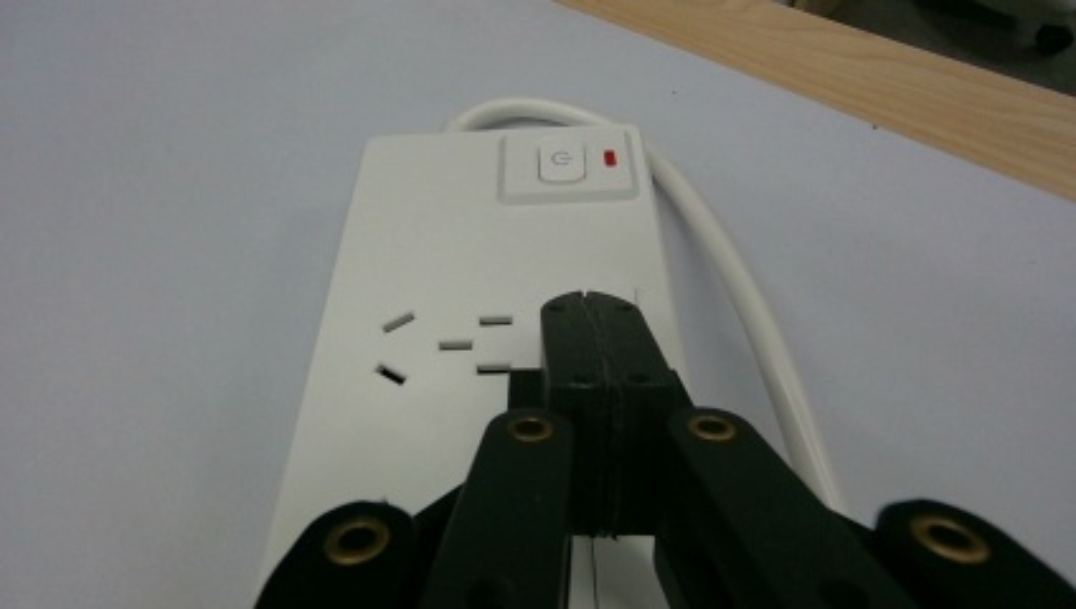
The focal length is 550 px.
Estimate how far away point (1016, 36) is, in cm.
132.4
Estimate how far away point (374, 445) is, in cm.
11.4
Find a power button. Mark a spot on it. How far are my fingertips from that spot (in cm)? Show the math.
Where the fingertips would meet: at (580, 346), depth ≈ 11.2 cm
Power button: at (562, 153), depth ≈ 15.7 cm
Forward = object depth - fingertip depth = 15.7 - 11.2 = 4.5 cm
Right of the fingertips ≈ -0.1 cm
Down from the fingertips ≈ -5.2 cm
Straight-line distance = √(forward² + right² + down²) = √(4.5² + (-0.1)² + (-5.2)²) = 6.9 cm
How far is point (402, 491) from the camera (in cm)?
10.9
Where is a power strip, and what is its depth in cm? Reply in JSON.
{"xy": [503, 219], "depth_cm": 14.8}
